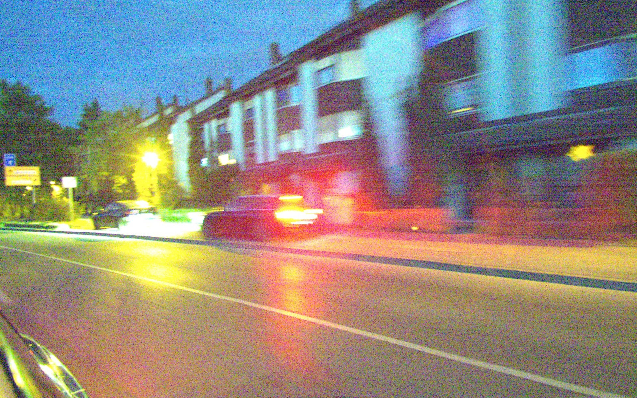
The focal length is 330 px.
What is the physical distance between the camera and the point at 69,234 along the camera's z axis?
1759cm

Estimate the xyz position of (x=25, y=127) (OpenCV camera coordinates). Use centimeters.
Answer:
(-2426, -580, 2791)

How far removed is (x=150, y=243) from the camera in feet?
41.0

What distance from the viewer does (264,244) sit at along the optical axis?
984 cm

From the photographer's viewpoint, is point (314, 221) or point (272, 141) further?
point (272, 141)

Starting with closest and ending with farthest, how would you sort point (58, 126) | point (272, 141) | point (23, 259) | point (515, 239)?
point (515, 239) < point (23, 259) < point (272, 141) < point (58, 126)

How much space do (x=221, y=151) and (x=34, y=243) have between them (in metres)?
15.2

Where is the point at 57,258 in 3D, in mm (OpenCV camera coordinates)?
(-7532, 1724, 9750)

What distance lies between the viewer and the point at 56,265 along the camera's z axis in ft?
27.8

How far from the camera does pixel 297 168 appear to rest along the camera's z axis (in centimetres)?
1595

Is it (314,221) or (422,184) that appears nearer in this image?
(422,184)

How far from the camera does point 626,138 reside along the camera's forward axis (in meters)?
8.43

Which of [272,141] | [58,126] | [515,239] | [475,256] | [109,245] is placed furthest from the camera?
[58,126]

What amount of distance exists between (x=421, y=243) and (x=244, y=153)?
17528 mm

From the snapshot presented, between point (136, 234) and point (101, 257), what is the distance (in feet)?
17.7

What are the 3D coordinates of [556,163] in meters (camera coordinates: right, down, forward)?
(7.38, -1.02, 10.05)

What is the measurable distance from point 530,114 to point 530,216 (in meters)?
3.39

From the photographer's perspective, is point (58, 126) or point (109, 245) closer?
point (109, 245)

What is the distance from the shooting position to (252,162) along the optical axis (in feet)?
72.2

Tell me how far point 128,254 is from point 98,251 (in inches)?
61.5

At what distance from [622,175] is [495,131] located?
3.82 m

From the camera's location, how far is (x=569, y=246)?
7.34 metres

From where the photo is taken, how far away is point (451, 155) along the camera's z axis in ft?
29.9
